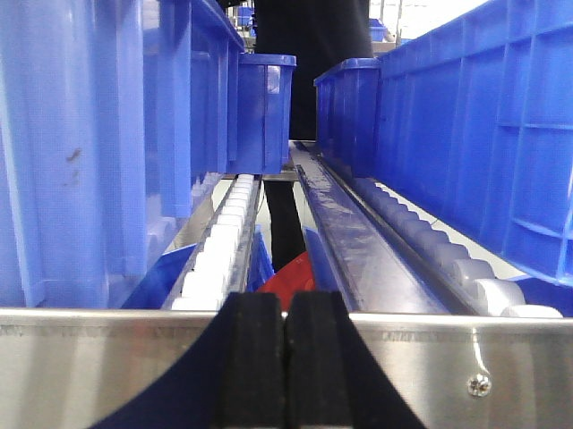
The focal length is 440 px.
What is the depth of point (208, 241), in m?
0.327
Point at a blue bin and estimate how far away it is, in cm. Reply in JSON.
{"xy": [349, 105], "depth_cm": 64.6}
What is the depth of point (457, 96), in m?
0.363
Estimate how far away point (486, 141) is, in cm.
30.3
